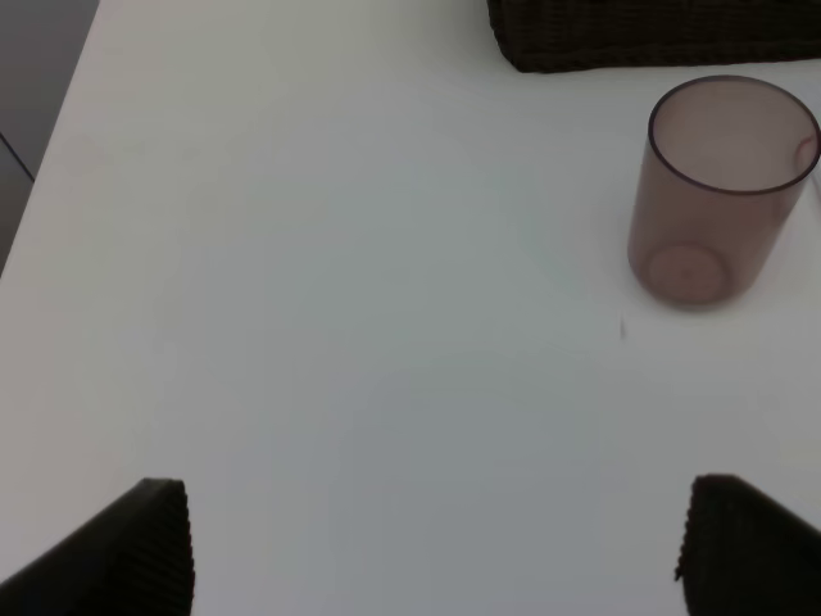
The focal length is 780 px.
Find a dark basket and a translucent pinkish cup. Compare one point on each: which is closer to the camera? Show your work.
Dark basket: pixel (543, 35), depth: about 46.8 cm
Translucent pinkish cup: pixel (731, 153), depth: about 37.4 cm
Compare the depths: 37.4 < 46.8
Closer: translucent pinkish cup
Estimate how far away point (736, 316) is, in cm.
38.9
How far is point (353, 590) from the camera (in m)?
0.331
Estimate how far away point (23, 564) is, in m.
0.349
